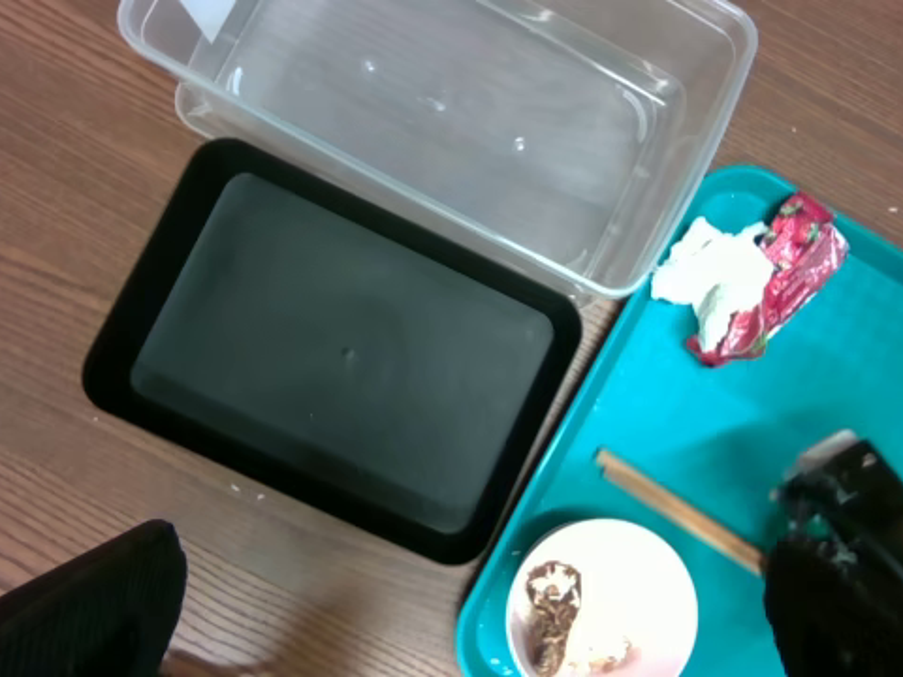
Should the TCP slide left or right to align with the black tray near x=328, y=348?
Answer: left
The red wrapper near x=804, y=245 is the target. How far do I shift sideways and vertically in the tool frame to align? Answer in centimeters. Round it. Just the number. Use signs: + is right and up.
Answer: +23, -5
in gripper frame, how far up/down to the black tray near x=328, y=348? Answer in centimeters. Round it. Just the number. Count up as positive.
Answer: -11
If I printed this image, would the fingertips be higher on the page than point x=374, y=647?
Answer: Yes
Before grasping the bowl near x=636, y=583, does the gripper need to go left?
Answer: No
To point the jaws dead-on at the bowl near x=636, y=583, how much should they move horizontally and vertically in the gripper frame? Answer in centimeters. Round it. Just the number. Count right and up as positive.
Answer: +10, -25
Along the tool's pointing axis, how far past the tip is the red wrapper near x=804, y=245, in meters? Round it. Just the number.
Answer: 0.34
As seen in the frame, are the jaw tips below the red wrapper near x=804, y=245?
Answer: Yes
